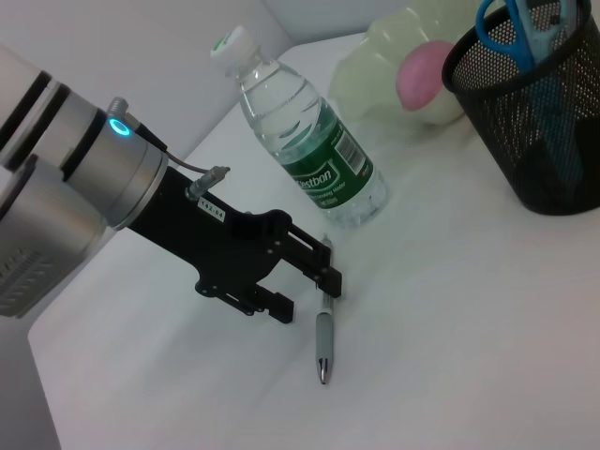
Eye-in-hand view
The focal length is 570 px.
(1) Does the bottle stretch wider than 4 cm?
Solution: yes
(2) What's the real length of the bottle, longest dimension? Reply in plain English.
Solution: Estimated 17.9 cm.
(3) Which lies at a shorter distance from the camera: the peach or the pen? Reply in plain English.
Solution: The nearer one is the pen.
